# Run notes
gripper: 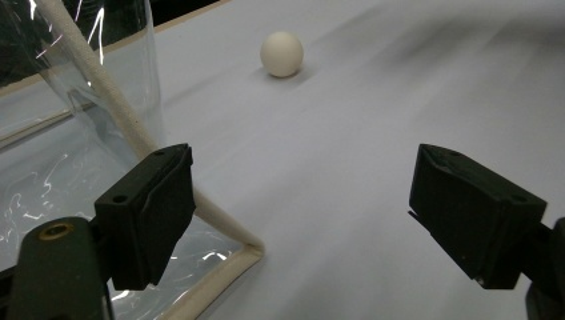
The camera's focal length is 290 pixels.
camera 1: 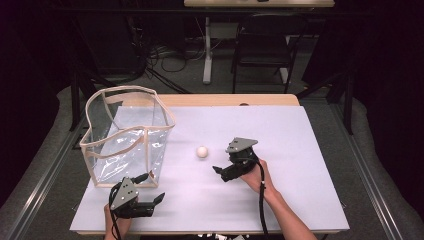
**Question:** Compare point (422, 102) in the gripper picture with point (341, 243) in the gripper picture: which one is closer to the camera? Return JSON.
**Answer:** {"value": "point (341, 243) in the gripper picture"}

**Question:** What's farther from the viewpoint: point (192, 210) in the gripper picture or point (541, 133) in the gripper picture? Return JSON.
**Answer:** {"value": "point (541, 133) in the gripper picture"}

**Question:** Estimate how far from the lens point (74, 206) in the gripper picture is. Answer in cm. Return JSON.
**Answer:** {"value_cm": 19.0}

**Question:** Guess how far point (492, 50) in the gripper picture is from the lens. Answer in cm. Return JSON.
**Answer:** {"value_cm": 27.4}

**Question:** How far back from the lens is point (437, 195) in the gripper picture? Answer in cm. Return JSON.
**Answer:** {"value_cm": 8.3}

